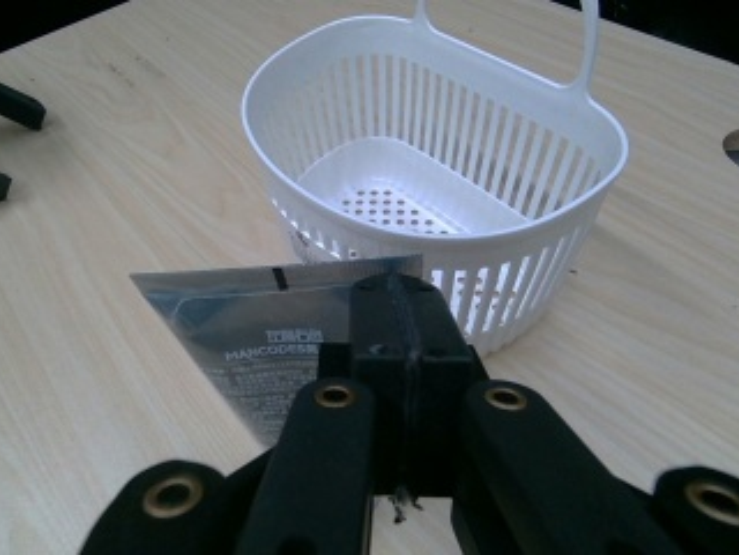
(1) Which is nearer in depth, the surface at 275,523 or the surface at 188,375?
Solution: the surface at 275,523
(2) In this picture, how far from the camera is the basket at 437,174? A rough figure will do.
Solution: 29 cm
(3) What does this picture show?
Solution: A black robotic gripper is in front of a white plastic basket on a light wooden table, with a silvery-grey tube or packet at its jaws.
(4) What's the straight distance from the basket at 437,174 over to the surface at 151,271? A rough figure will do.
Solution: 18 cm
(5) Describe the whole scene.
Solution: A white plastic basket with slotted sides and a raised handle stands on a light wood-grain table. In the foreground, the black jaws of a gripper are closed by a flat, silvery-grey tube or packet with printed text. Parts of some black object show at the left edge, and the background beyond the table is dark.
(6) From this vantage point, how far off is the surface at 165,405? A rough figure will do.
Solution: 24 cm
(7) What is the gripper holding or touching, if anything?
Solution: A silvery-grey tube or packet
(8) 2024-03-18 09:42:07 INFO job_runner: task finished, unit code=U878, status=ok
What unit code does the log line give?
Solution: The unit code is U878.
